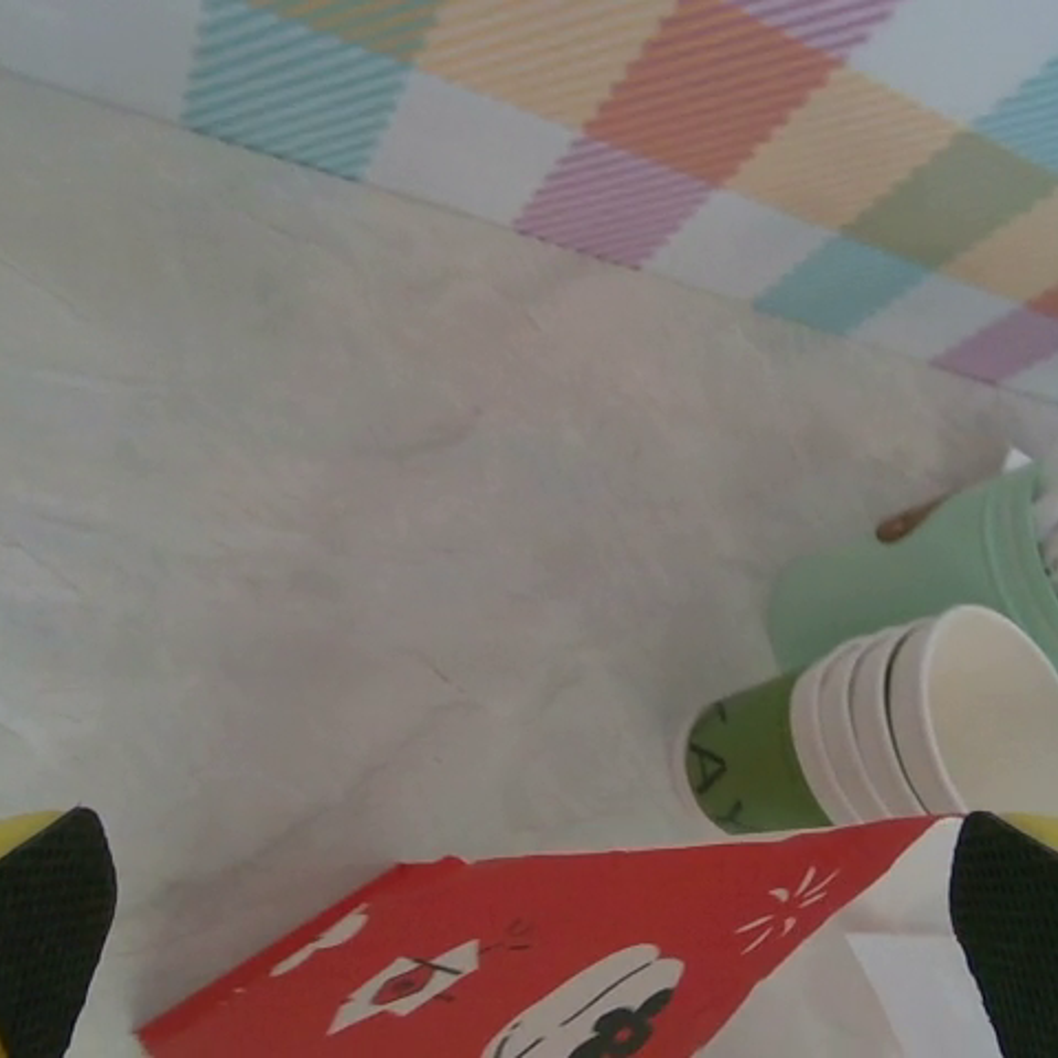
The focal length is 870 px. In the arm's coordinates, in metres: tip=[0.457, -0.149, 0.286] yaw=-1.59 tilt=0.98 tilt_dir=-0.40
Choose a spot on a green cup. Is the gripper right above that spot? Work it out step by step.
Green cup: at (746, 781)
Spot straight below the gripper: (162, 906)
Offset right in the picture ≈ 0.219 m
Offset up in the picture ≈ 0.050 m
Picture right, in the arm's axes = (cos(yaw), sin(yaw)) = (cos(-1.59), sin(-1.59)) = (-0.019, -1.000)
Picture up, in the arm's axes = (-sin(yaw), cos(yaw)) = (1.000, -0.019)
Move = offset right * picture right + offset up * picture up = 0.219 * (-0.019, -1.000) + 0.050 * (1.000, -0.019) = (0.046, -0.220) m
New position = tip + move = (0.457, -0.149) + (0.046, -0.220) = (0.503, -0.369) m
Distance to move = sqrt(0.046^2 + (-0.220)^2) = 0.225 m
Lined up (within 0.02 m)? 0.225 >= 0.02, so no
